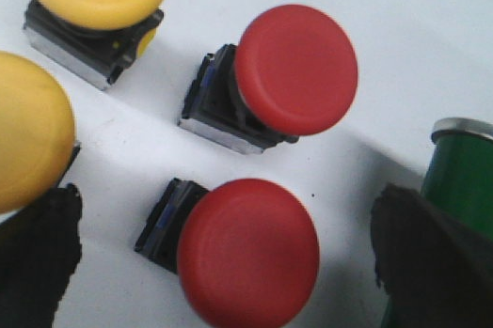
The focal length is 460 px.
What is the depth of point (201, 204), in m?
0.118
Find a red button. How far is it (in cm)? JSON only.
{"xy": [247, 245], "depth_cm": 11.7}
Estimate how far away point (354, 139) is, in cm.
22.0
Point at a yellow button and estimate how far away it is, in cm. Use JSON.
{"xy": [1, 126], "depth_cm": 10.4}
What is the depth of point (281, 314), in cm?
11.7
